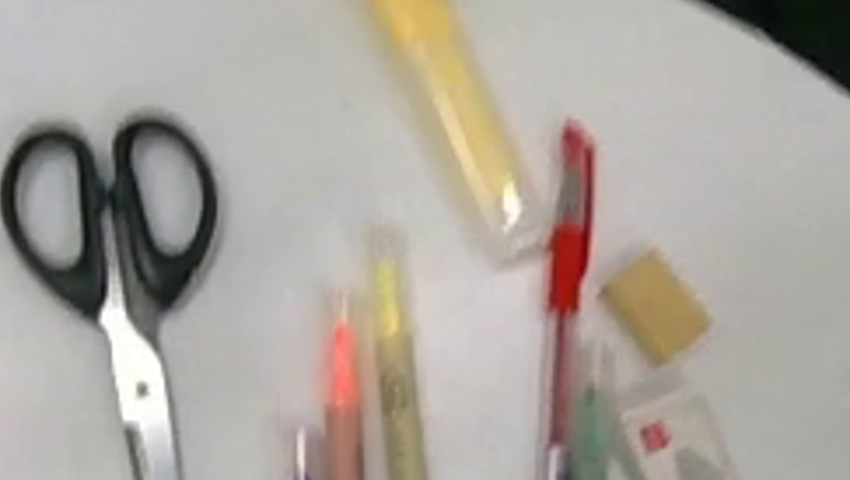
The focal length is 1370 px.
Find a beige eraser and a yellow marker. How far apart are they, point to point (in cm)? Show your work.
Beige eraser: at (648, 296), depth ≈ 44.9 cm
Yellow marker: at (390, 306), depth ≈ 43.3 cm
Offset across the image ≈ 8.4 cm
Depth offset = 44.9 − 43.3 = 1.6 cm
Total distance = √(offset across the image² + depth offset²) = √(8.4² + 1.6²) = 8.6 cm
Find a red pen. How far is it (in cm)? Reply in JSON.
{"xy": [578, 155], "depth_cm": 46.0}
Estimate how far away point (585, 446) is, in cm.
44.0
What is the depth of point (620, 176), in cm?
46.8
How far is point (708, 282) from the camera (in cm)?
46.8
